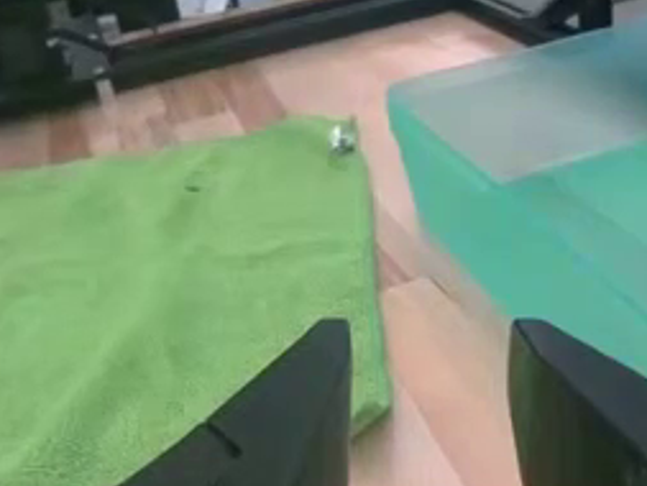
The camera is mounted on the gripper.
[INFO] pixel (x=402, y=290) observed depth: 37.2 centimetres.
[INFO] pixel (x=85, y=228) depth value: 47.0 centimetres.
[INFO] pixel (x=280, y=297) camera distance: 38.2 centimetres.
[INFO] depth reading for pixel (x=479, y=431): 29.1 centimetres.
[INFO] d(pixel (x=402, y=290), pixel (x=586, y=428)): 29.3 centimetres.
[INFO] pixel (x=638, y=384) depth from viewpoint: 8.4 centimetres.
[INFO] pixel (x=280, y=297)–pixel (x=85, y=228) distance: 14.7 centimetres.
[INFO] front-most of pixel (x=586, y=428), pixel (x=72, y=141): Pixel (x=586, y=428).
